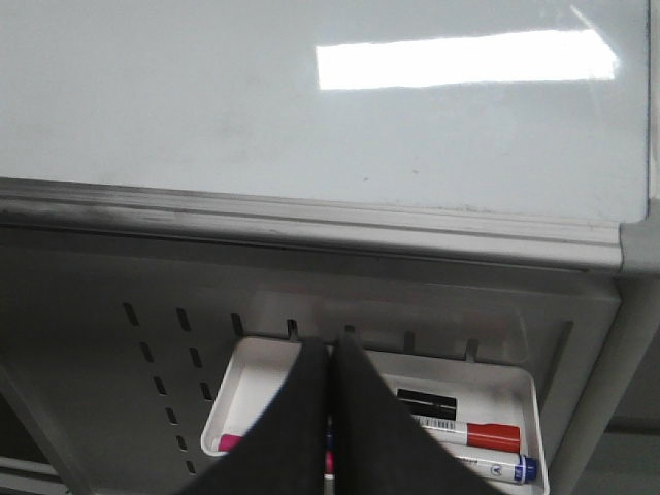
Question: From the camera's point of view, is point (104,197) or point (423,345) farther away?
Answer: Point (423,345).

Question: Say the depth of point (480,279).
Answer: Approx. 0.280m.

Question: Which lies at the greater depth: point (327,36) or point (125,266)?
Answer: Point (125,266).

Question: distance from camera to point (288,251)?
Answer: Approx. 0.245m.

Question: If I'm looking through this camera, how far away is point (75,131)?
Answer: Approx. 0.252m.

